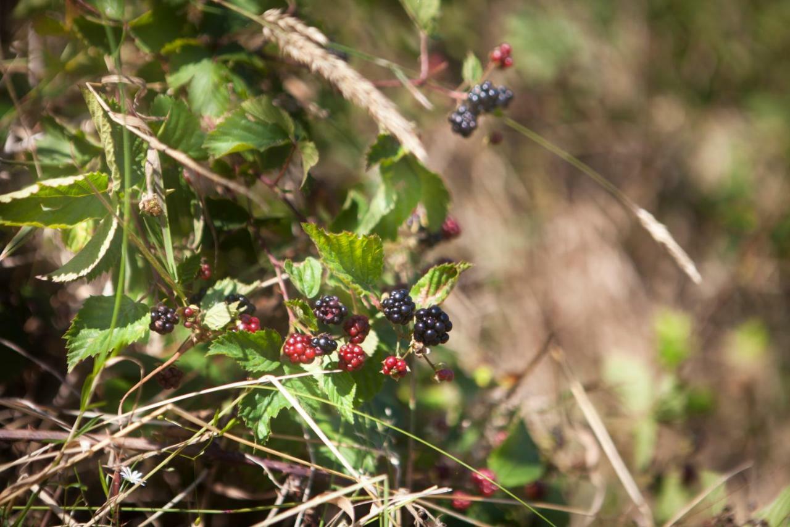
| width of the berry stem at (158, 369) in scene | 0.2 cm. |
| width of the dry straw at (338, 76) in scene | 1.2 cm. |
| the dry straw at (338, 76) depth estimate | 36.3 cm. |
